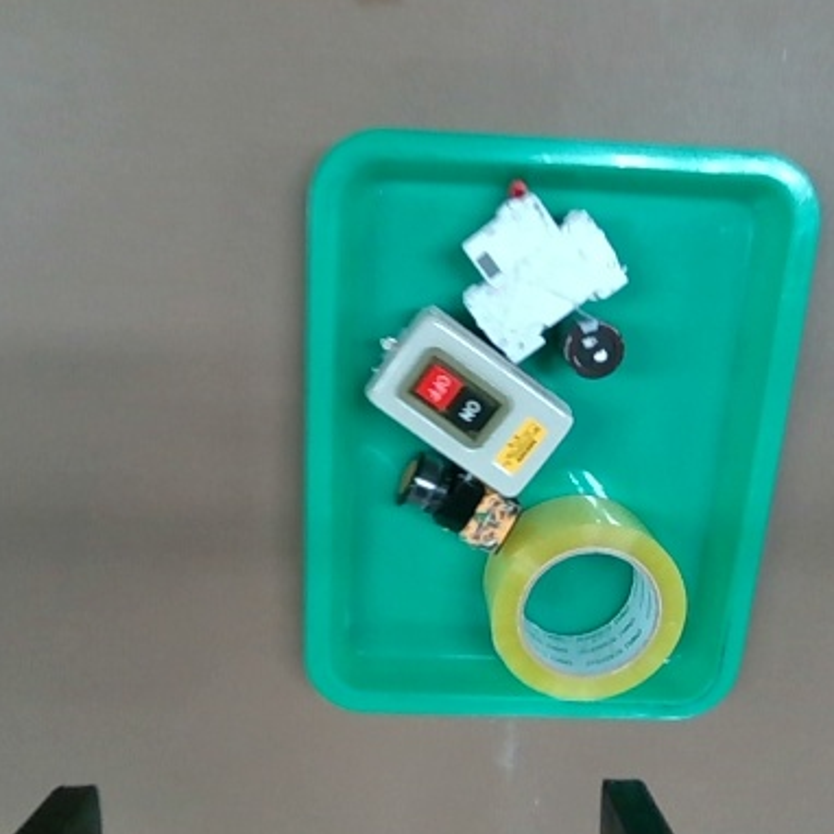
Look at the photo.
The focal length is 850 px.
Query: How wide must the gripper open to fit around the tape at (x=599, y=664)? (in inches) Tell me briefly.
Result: The true width of the tape at (x=599, y=664) is 4.6 in.
